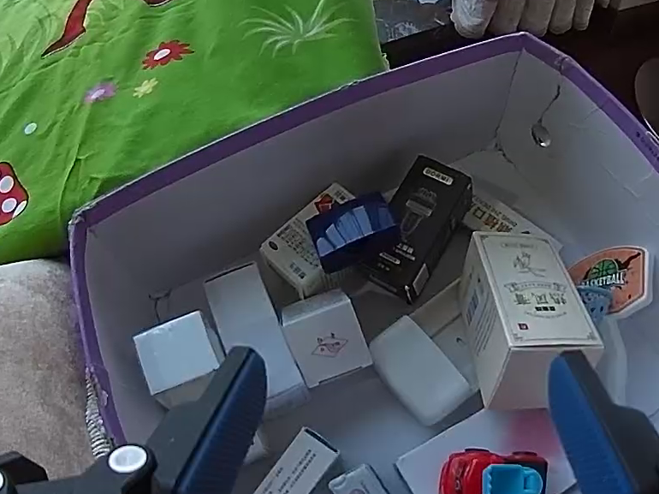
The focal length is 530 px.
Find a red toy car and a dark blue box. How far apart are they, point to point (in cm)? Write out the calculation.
Red toy car: pixel (491, 481), depth ~ 21.4 cm
Dark blue box: pixel (354, 233), depth ~ 29.4 cm
Difference across the image ~ 12.9 cm
Depth difference = 29.4 - 21.4 = 8.0 cm
Distance = sqrt(difference across the image**2 + depth difference**2) = sqrt(12.9**2 + 8.0**2) = 15.2 cm
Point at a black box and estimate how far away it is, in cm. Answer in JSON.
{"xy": [427, 224], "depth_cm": 32.1}
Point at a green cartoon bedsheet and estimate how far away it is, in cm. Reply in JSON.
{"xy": [59, 27], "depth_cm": 34.1}
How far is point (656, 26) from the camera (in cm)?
132.3
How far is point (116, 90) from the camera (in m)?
0.302
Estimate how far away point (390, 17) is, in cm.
113.5
